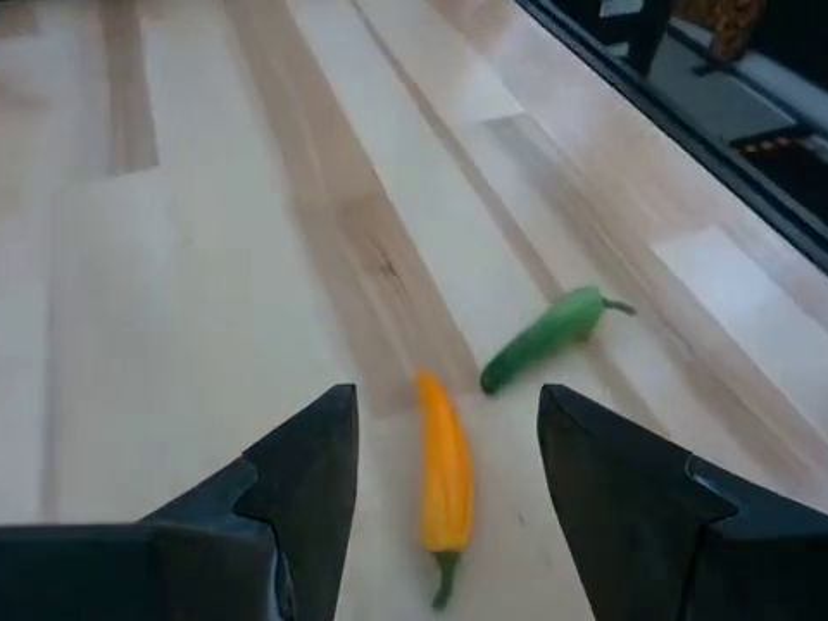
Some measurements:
**Suppose two grippers wait at opposite side edges of the image. Which one, right or left, has the shorter reach to the green pepper seen at (x=544, y=337)?**
right

**If the green pepper seen at (x=544, y=337) were pushed to the left in the image, would it end up nearer the photo's centre?**
yes

